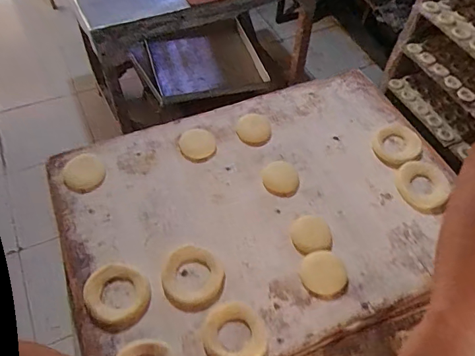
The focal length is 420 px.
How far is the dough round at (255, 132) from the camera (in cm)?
72.3
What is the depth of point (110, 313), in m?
0.542
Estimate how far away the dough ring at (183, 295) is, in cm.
56.6
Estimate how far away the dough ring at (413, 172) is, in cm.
66.7
